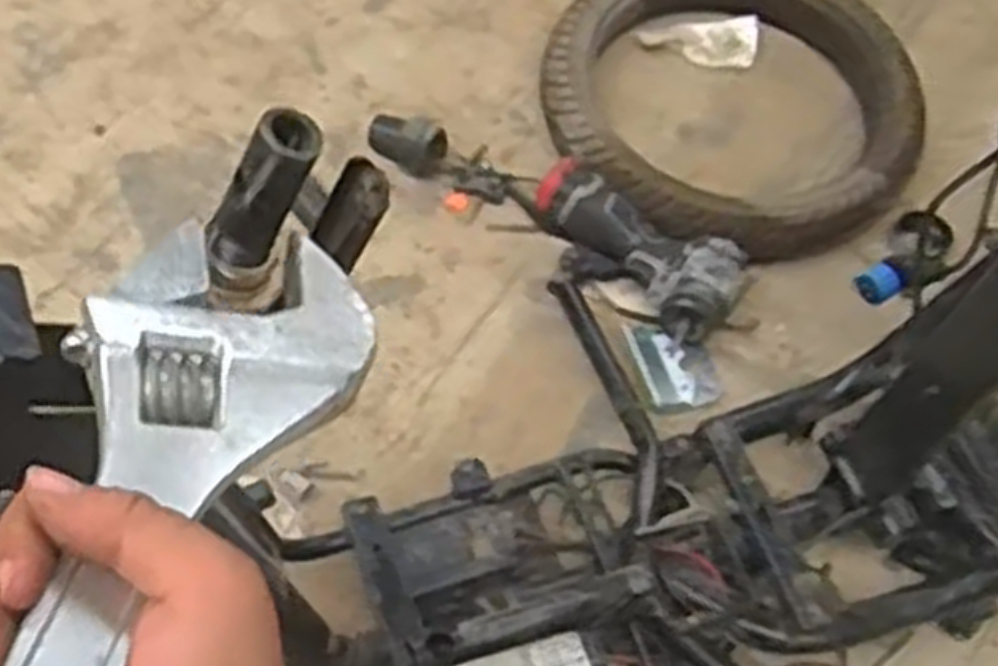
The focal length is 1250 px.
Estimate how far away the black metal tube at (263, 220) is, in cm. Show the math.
Edges: (289, 108), (228, 307)
Physical size ≈ 7.5 cm
Size in pixels = √((289 - 228)² + (307 - 108)²) = 208 px
Depth = focal length · physical size / size in pixels = 1250 · 7.5 / 208 = 45.1 cm
